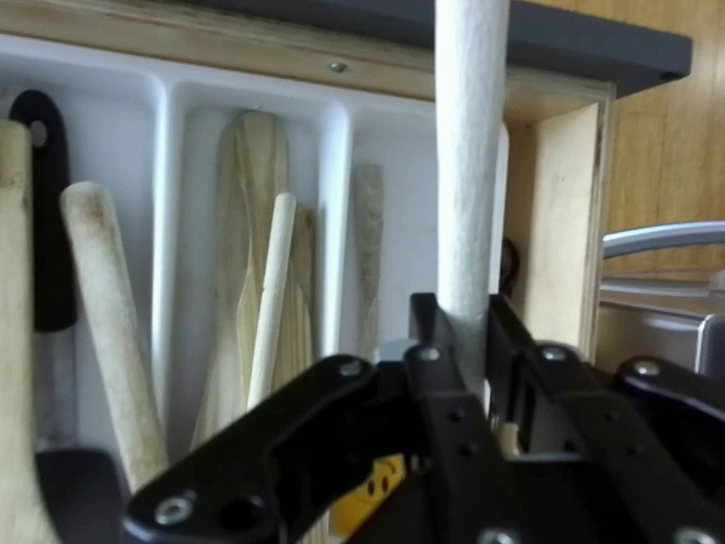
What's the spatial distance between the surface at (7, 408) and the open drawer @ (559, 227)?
Around 29.7 centimetres.
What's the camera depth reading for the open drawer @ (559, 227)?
Roughly 32.3 centimetres from the viewpoint.
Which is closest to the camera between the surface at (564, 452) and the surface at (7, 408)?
The surface at (564, 452) is closer.
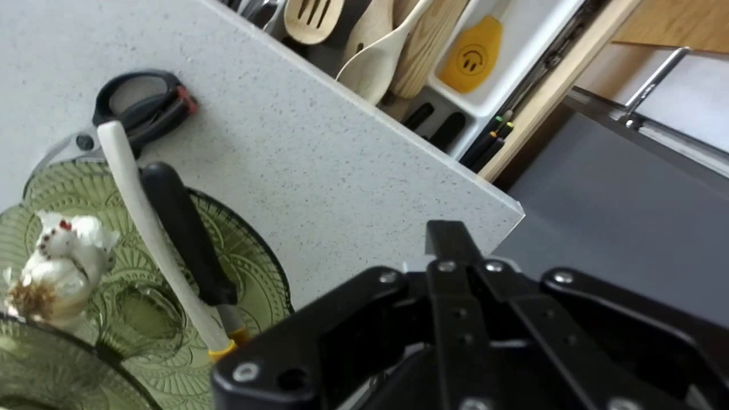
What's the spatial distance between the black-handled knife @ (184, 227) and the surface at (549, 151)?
Around 39.7 centimetres.
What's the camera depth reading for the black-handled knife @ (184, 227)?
Roughly 33.3 centimetres from the viewpoint.
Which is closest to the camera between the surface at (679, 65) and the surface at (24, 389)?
The surface at (24, 389) is closer.
